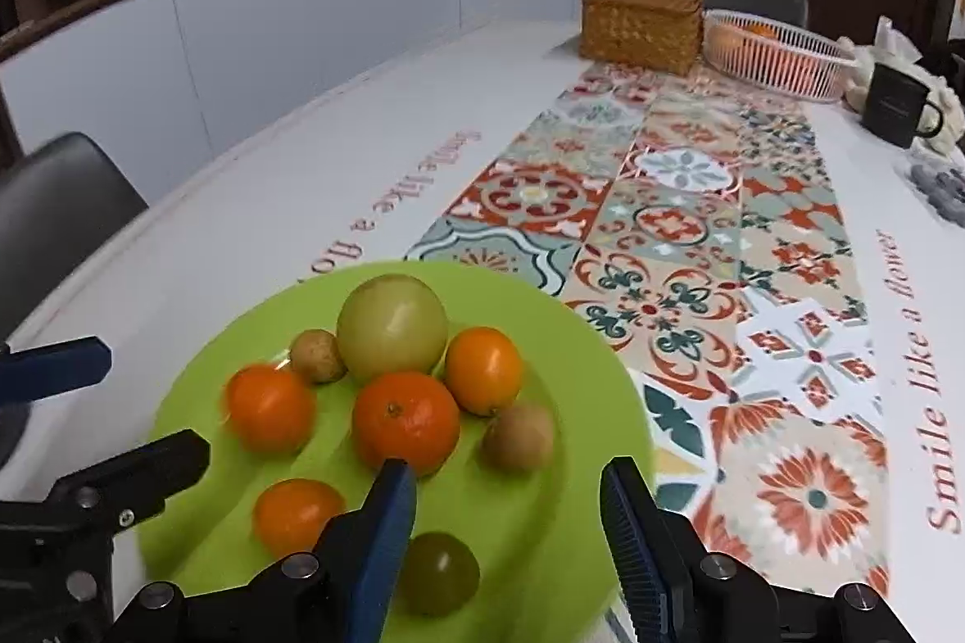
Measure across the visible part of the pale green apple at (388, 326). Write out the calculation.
Real span ≈ 4.9 cm
Edges: (335, 335), (447, 317)
Span in the image = √((447 - 335)² + (335 - 317)²) = 113 px
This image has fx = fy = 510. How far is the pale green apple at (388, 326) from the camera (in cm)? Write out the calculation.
Distance = focal length · real span / span in the image = 510 · 4.9 / 113 = 22.1 cm
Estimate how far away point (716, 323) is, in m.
0.264
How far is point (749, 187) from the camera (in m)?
0.371
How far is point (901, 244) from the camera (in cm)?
32.6
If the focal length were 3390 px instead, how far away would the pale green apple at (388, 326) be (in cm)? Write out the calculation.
Distance = focal length · real span / span in the image = 3390 · 4.9 / 113 = 147.0 cm
